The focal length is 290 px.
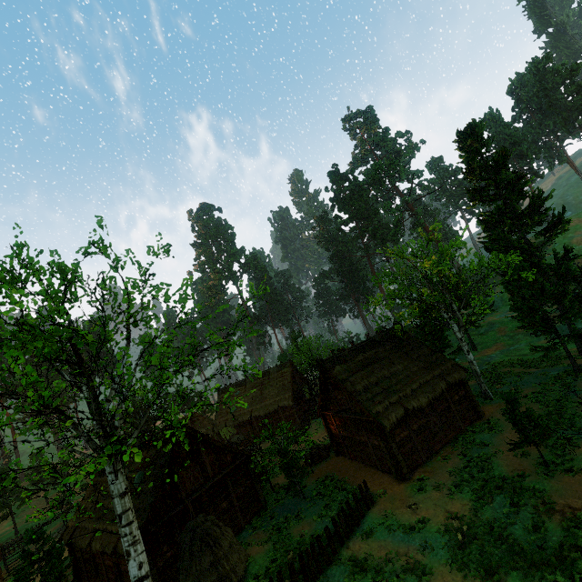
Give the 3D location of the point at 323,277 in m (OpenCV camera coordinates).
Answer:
(8.34, -3.41, 75.19)

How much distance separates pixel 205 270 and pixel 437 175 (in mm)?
67834

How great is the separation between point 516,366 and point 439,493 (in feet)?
63.5

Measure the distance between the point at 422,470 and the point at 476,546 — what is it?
6.27m

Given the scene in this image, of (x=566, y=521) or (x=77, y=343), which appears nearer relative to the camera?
(x=77, y=343)

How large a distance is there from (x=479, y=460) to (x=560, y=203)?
9007cm

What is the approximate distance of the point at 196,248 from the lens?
7944 cm

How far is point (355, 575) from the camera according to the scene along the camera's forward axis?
40.2 feet

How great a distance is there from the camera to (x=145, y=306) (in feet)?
29.4

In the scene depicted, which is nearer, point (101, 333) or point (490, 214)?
point (101, 333)

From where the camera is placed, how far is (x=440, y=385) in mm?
19891

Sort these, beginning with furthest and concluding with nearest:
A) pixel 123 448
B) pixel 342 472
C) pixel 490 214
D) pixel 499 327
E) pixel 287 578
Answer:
1. pixel 499 327
2. pixel 490 214
3. pixel 342 472
4. pixel 287 578
5. pixel 123 448

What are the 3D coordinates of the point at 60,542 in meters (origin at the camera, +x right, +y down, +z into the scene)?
(-16.81, 18.33, 21.22)

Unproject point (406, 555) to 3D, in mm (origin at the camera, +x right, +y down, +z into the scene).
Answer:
(4847, 11043, 12164)

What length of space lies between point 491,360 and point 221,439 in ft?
115

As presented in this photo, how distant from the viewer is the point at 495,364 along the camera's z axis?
1212 inches

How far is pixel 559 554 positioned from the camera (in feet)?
31.1

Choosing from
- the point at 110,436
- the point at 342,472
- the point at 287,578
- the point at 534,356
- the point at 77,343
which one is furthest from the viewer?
the point at 534,356

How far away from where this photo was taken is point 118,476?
35.9 feet

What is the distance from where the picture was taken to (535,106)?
67.6 metres

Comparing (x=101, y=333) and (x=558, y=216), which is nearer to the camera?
(x=101, y=333)

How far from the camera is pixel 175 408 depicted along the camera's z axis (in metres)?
7.00

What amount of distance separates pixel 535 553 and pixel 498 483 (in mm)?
4055
